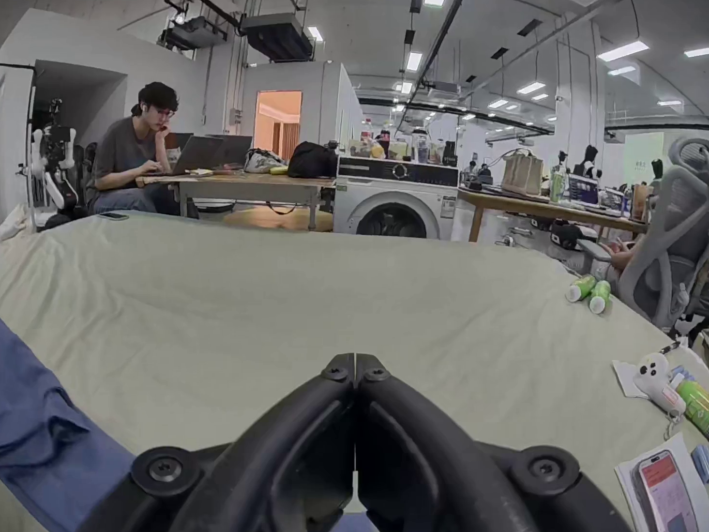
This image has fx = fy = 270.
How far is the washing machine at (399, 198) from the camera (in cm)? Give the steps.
Real size ≈ 58.1 cm
Edge pixels: (336, 194), (455, 203)
Size in pixels = √((455 - 336)² + (203 - 194)²) = 119 px
Depth = focal length · real size / size in pixels = 270 · 58.1 / 119 = 131.8 cm
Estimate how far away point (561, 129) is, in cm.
471.7
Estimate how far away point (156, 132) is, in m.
1.23
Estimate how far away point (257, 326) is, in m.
0.40
